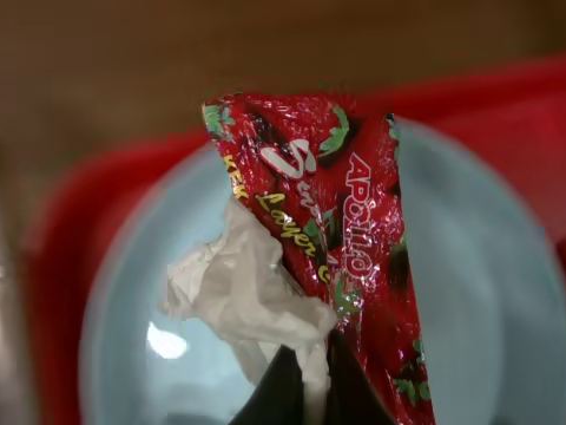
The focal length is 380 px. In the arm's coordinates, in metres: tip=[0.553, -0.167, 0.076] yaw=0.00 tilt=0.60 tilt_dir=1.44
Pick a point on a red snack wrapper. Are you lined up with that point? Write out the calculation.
Red snack wrapper: at (336, 213)
Where the gripper would land, going straight down: (302, 313)
Offset right in the picture ≈ 0.005 m
Offset up in the picture ≈ 0.033 m
Picture right, in the arm's axes = (cos(yaw), sin(yaw)) = (cos(0.00), sin(0.00)) = (1.000, 0.000)
Picture up, in the arm's axes = (-sin(yaw), cos(yaw)) = (0.000, 1.000)
Move = offset right × picture right + offset up × picture up = 0.005 × (1.000, 0.000) + 0.033 × (0.000, 1.000) = (0.005, 0.033) m
New position = tip + move = (0.553, -0.167) + (0.005, 0.033) = (0.558, -0.134) m
Distance to move = √(0.005² + 0.033²) = 0.033 m
Lined up (within 0.02 m)? 0.033 ≥ 0.02, so no
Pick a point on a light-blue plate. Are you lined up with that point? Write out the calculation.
Light-blue plate: at (495, 319)
Where the gripper would land, going straight down: (302, 313)
Offset right in the picture ≈ 0.085 m
Offset up in the picture ≈ -0.003 m
Picture right, in the arm's axes = (cos(yaw), sin(yaw)) = (cos(0.00), sin(0.00)) = (1.000, 0.000)
Picture up, in the arm's axes = (-sin(yaw), cos(yaw)) = (0.000, 1.000)
Move = offset right × picture right + offset up × picture up = 0.085 × (1.000, 0.000) + (-0.003) × (0.000, 1.000) = (0.085, -0.003) m
New position = tip + move = (0.553, -0.167) + (0.085, -0.003) = (0.638, -0.170) m
Distance to move = √(0.085² + (-0.003)²) = 0.085 m
Lined up (within 0.02 m)? 0.085 ≥ 0.02, so no
